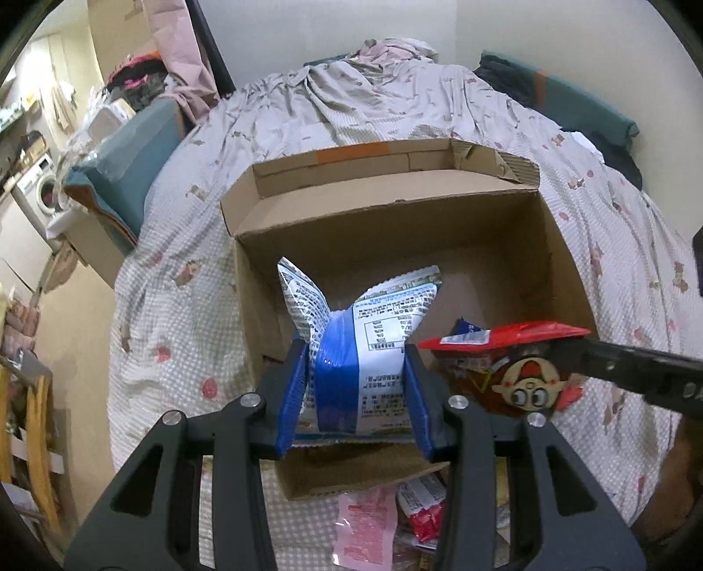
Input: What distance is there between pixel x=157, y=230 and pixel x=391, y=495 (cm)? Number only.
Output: 47.3
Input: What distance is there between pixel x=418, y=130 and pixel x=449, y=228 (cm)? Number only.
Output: 37.7
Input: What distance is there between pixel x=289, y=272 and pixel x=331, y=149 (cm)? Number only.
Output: 25.8
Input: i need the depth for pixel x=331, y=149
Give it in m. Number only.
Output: 0.326
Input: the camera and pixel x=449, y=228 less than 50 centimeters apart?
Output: Yes
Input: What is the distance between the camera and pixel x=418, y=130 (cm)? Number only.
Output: 50.6
